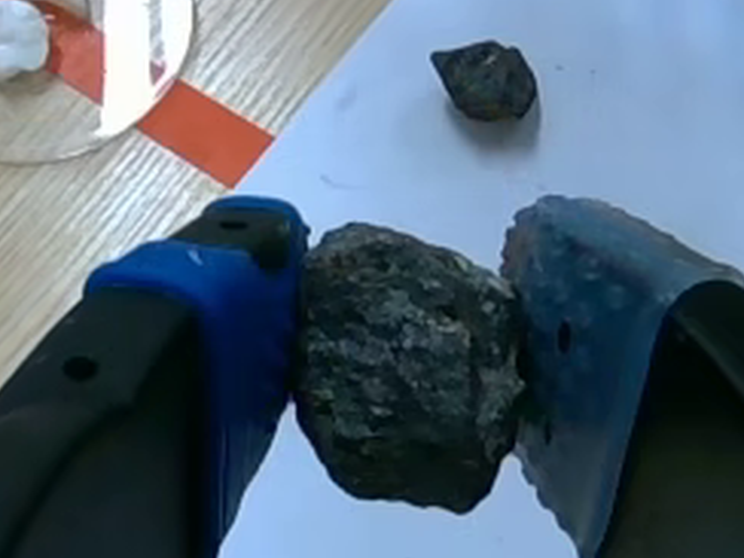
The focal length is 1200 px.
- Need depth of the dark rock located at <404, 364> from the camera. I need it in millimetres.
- Depth: 128 millimetres.
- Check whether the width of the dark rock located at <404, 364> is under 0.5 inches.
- no
